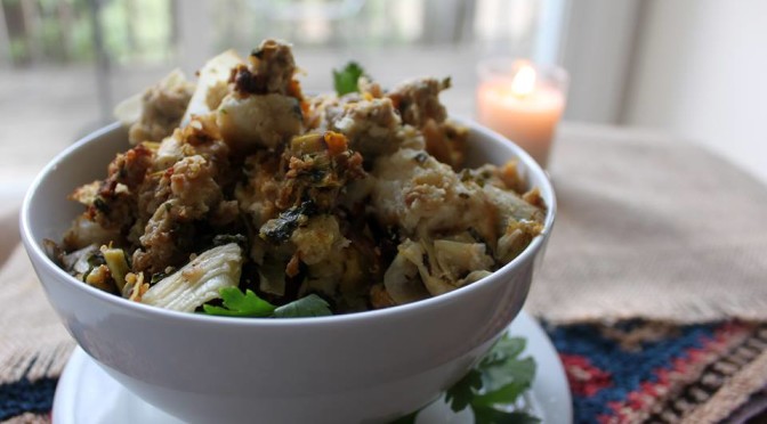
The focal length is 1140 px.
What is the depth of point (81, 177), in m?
0.371
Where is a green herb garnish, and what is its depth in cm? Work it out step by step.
Position in the image: (264, 307)
Opposite edges: (203, 304), (330, 310)
Apparent span = sqrt((330 - 203)^2 + (310 - 304)^2) = 127 px
True span: about 3.3 cm
Depth = focal length * true span / apparent span = 1140 * 3.3 / 127 = 29.6 cm
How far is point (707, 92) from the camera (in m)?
0.879
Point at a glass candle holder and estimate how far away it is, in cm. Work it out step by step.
Position in the image: (522, 103)
Opposite edges: (492, 59), (550, 149)
Apparent span = sqrt((550 - 492)^2 + (149 - 59)^2) = 107 px
True span: about 6.1 cm
Depth = focal length * true span / apparent span = 1140 * 6.1 / 107 = 65.0 cm
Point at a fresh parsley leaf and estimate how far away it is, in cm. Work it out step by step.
Position in the image: (240, 304)
Opposite edges: (203, 304), (274, 307)
Apparent span = sqrt((274 - 203)^2 + (307 - 304)^2) = 71 px
True span: about 1.8 cm
Depth = focal length * true span / apparent span = 1140 * 1.8 / 71 = 28.9 cm
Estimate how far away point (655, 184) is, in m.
0.616
